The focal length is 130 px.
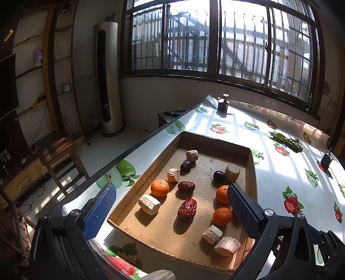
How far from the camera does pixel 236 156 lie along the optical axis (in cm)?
33.1

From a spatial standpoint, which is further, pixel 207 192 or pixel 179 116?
pixel 179 116

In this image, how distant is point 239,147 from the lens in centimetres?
32.0

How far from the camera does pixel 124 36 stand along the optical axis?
137.0cm

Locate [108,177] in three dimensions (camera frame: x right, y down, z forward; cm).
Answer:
(-12.9, 6.6, 24.4)

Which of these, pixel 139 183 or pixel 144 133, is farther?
pixel 144 133

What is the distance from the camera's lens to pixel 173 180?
25.1cm

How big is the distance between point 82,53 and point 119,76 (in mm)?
717

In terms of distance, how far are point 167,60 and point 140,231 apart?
1.781 meters

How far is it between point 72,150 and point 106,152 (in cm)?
70.6

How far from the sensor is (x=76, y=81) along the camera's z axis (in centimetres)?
125.4

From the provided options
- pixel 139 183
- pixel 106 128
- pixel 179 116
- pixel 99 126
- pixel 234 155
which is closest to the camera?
pixel 139 183

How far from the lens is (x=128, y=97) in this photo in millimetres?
1831

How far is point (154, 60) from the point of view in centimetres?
154.6

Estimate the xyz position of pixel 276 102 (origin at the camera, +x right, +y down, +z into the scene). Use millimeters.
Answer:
(1042, -422, 967)

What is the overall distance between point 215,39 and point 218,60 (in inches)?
10.25

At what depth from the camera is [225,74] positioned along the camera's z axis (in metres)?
1.242
